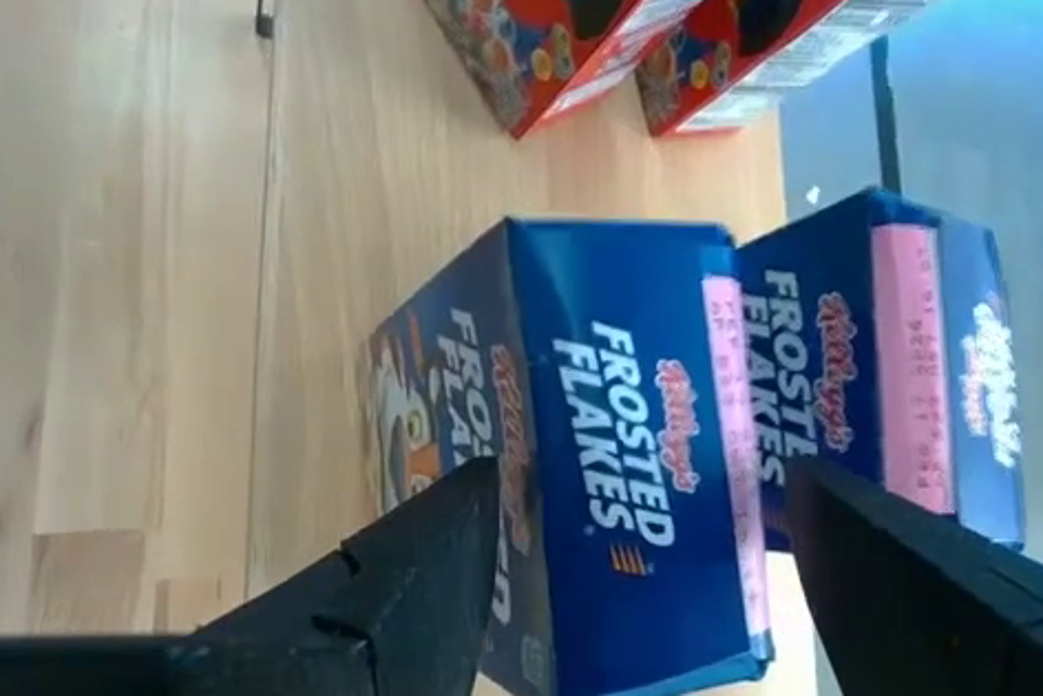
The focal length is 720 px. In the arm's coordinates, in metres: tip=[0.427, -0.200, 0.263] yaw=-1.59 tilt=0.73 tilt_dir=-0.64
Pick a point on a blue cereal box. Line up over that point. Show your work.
Blue cereal box: pixel (604, 460)
Where the gripper would land: (653, 481)
Error right in the picture ≈ -0.011 m
Error up in the picture ≈ 0.003 m
Picture right, in the arm's axes = (cos(yaw), sin(yaw)) = (cos(-1.59), sin(-1.59)) = (-0.019, -1.000)
Picture up, in the arm's axes = (-sin(yaw), cos(yaw)) = (1.000, -0.019)
Move = error right × picture right + error up × picture up = -0.011 × (-0.019, -1.000) + 0.003 × (1.000, -0.019) = (0.003, 0.011) m
Goal = tip + move = (0.427, -0.200) + (0.003, 0.011) = (0.430, -0.189) m
Length of the move = √(0.003² + 0.011²) = 0.011 m
Lined up already (within 0.02 m)? 0.011 < 0.02, so yes
